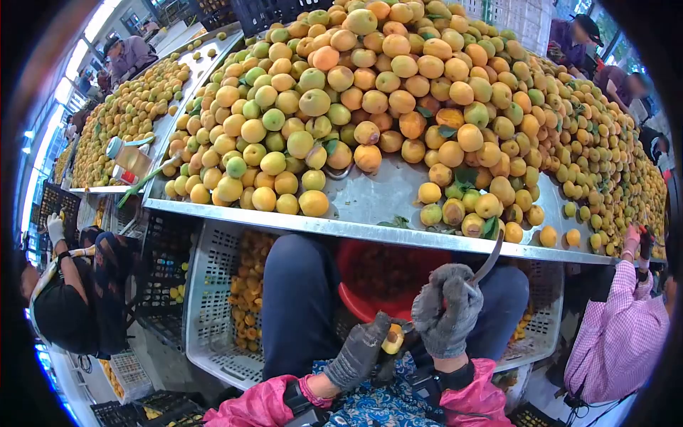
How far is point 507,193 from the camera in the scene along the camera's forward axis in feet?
1.099

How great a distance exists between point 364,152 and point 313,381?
395mm

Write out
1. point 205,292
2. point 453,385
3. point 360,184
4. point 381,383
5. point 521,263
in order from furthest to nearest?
point 521,263 → point 205,292 → point 360,184 → point 381,383 → point 453,385

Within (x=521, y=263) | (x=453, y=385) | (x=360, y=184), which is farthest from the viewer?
(x=521, y=263)

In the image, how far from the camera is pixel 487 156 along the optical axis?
32.3cm

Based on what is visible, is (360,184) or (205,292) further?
(205,292)

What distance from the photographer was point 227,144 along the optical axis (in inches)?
15.44

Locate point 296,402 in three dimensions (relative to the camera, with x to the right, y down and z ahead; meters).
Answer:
(-0.079, 0.260, 0.242)

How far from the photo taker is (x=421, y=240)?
341 mm

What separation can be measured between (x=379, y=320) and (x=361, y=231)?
0.472ft

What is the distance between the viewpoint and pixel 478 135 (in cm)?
30.5

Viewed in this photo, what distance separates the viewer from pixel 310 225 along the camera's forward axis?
1.168 feet

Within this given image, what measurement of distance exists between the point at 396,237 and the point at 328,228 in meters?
0.110

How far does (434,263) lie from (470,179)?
421mm

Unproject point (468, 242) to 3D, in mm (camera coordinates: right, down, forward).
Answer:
(205, 26, 338)

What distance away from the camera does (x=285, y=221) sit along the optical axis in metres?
0.365

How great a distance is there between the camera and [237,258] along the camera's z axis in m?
0.794

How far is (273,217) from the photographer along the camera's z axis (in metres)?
0.368

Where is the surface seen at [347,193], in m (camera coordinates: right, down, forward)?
(-0.005, -0.067, 0.425)

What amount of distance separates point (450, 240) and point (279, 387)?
1.172 ft

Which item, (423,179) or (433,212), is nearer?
(433,212)

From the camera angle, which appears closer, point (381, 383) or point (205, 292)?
point (381, 383)

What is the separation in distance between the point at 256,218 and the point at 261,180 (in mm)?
78
